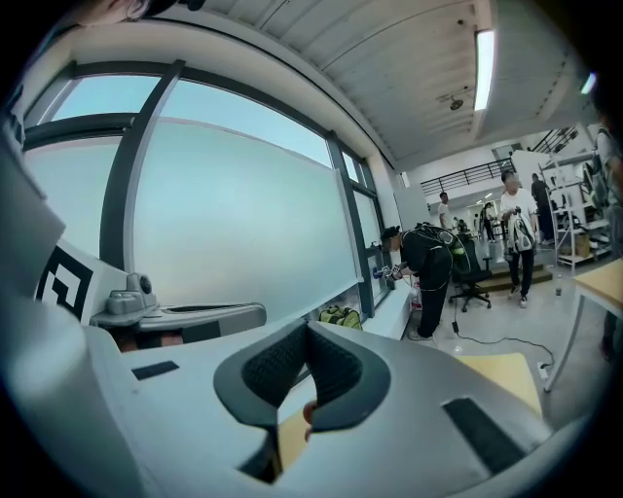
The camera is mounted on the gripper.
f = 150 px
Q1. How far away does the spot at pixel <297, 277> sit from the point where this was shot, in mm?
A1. Approx. 927 millimeters

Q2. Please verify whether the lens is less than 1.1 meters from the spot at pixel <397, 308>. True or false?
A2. False

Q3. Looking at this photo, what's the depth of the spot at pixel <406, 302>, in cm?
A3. Approx. 154.6 centimeters

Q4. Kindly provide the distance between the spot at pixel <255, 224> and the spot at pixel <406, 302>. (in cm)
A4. Approx. 185.1 centimeters

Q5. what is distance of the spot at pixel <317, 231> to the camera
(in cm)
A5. Approx. 113.9 centimeters

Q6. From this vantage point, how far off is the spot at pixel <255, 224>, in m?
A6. Approx. 0.788 meters

